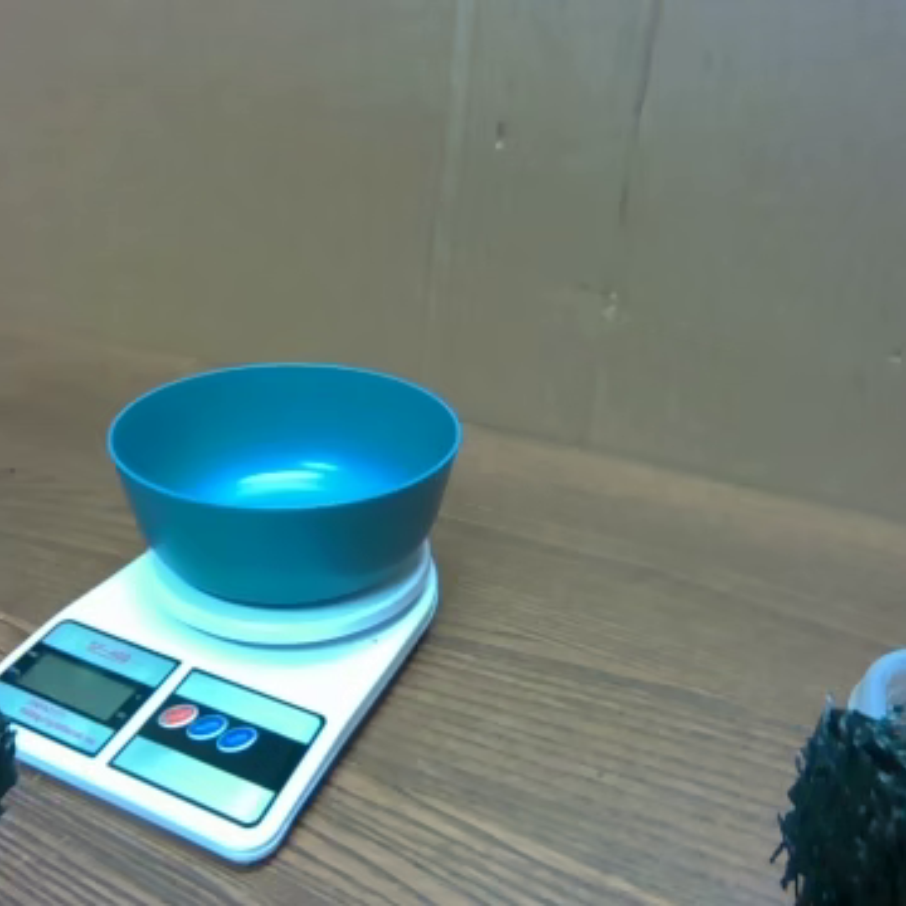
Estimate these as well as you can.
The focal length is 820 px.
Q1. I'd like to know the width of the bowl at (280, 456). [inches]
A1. 5.3 in

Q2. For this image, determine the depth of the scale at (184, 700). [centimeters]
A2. 33.7 cm

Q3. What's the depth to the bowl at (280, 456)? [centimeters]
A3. 47.0 cm

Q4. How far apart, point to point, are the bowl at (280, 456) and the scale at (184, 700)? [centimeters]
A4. 16.8 cm

